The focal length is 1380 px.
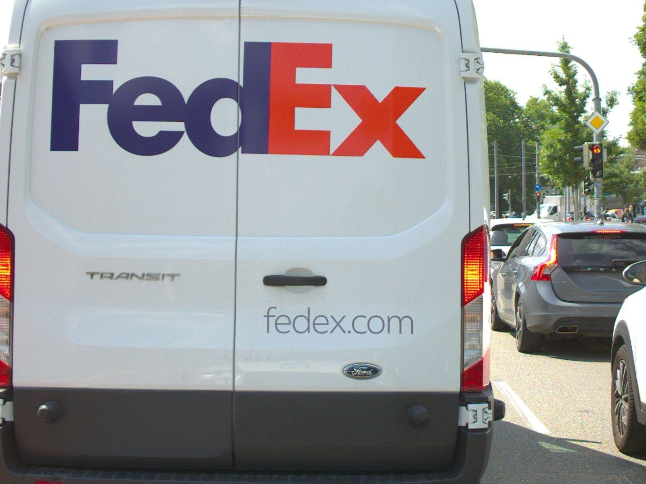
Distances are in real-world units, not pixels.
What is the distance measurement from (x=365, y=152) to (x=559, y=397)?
22.5ft

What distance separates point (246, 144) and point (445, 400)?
121cm

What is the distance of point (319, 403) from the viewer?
5.12 m

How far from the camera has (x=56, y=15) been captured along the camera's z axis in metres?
5.32

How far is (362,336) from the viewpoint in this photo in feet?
16.9

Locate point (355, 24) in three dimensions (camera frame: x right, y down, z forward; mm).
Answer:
(120, -813, 5202)

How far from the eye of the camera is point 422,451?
5.13 m

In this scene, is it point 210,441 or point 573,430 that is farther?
point 573,430

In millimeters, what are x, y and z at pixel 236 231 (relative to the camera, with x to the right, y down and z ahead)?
(-325, -40, 5212)

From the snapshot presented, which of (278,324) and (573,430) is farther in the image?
(573,430)

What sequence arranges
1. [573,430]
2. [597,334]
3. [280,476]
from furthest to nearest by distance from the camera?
[597,334]
[573,430]
[280,476]

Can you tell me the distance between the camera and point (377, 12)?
5262mm

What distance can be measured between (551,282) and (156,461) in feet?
32.5

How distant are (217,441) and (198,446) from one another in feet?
0.60

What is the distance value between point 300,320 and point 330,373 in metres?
0.23

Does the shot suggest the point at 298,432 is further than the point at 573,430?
No

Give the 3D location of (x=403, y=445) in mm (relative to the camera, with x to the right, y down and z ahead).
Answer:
(299, 748, 5115)

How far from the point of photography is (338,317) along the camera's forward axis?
5.16m

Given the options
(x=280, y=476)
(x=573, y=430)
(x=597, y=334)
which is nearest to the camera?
(x=280, y=476)

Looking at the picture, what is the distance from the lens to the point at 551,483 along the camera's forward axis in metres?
7.97

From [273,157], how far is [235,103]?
25 centimetres

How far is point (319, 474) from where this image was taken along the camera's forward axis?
16.8ft

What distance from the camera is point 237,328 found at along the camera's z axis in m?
5.17
